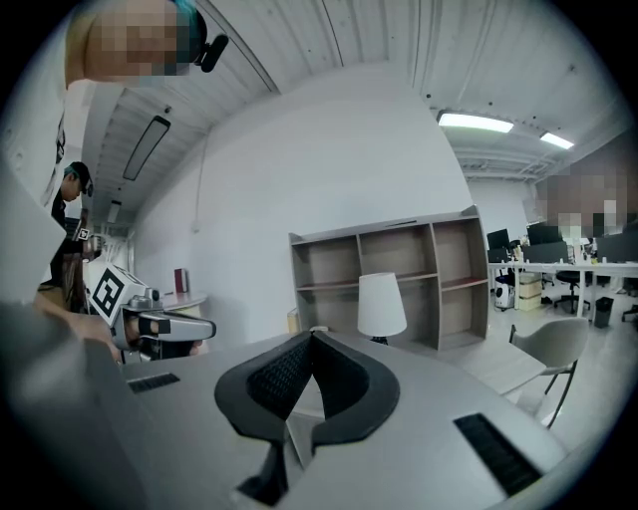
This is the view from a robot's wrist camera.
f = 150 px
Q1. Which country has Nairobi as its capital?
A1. Nairobi is the capital of Kenya.

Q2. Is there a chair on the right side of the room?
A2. Yes, there is a chair on the right side of the room.

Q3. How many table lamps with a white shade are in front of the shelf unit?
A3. There is one table lamp with a white shade.

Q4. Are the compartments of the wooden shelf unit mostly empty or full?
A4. The compartments are mostly empty.

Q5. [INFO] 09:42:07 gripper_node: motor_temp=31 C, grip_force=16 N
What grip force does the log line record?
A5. The log line records a grip force of 16 N.

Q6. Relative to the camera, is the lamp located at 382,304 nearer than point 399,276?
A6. Yes

